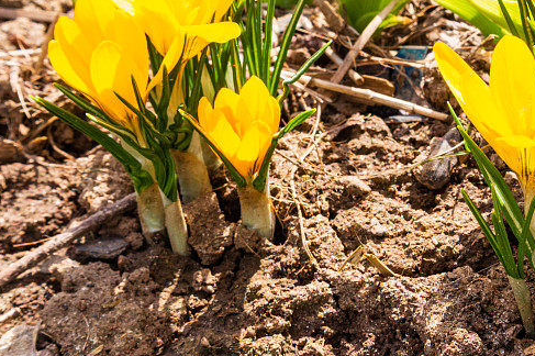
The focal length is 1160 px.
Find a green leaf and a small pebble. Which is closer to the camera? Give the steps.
Green leaf: pixel (494, 184), depth ≈ 31.5 cm
Small pebble: pixel (101, 249), depth ≈ 37.7 cm
Compare the depths: 31.5 < 37.7
Closer: green leaf
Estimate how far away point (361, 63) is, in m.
0.43
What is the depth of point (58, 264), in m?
0.37
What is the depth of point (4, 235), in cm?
39.0
